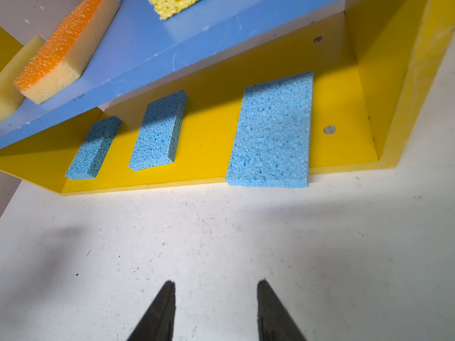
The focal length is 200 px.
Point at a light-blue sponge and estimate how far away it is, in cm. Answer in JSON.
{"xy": [84, 167], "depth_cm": 35.1}
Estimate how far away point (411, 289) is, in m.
0.13
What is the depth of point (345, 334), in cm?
13.2
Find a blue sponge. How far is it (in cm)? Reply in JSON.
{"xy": [269, 161], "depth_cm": 18.8}
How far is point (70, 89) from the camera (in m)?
0.17
